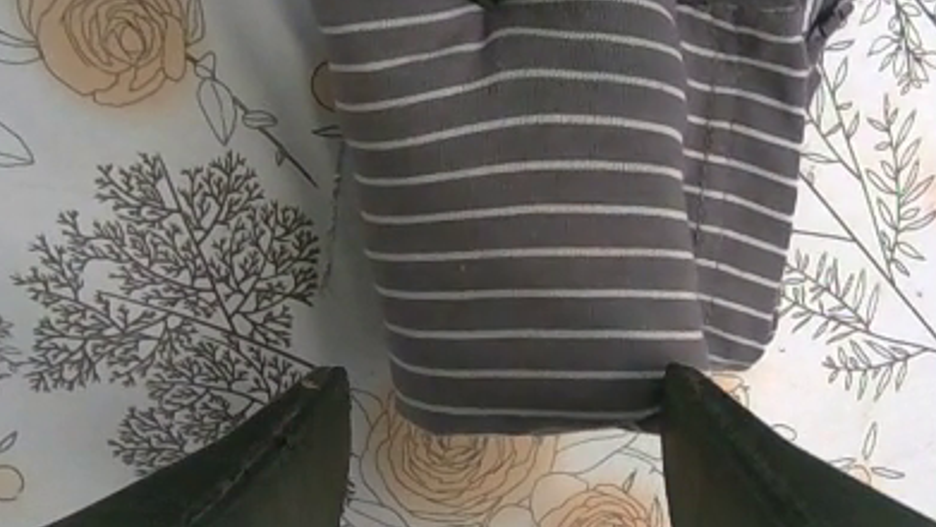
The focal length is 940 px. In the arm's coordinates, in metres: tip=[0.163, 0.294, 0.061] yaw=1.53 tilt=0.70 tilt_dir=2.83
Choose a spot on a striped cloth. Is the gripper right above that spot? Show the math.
Striped cloth: at (573, 152)
Where the gripper would land: (498, 380)
Offset right in the picture ≈ 0.012 m
Offset up in the picture ≈ 0.037 m
Picture right, in the arm's axes = (cos(yaw), sin(yaw)) = (cos(1.53), sin(1.53)) = (0.041, 0.999)
Picture up, in the arm's axes = (-sin(yaw), cos(yaw)) = (-0.999, 0.041)
Move = offset right × picture right + offset up × picture up = 0.012 × (0.041, 0.999) + 0.037 × (-0.999, 0.041) = (-0.036, 0.014) m
Goal = tip + move = (0.163, 0.294) + (-0.036, 0.014) = (0.127, 0.308) m
Distance to move = √((-0.036)² + 0.014²) = 0.039 m
Lined up (within 0.02 m)? 0.039 ≥ 0.02, so no
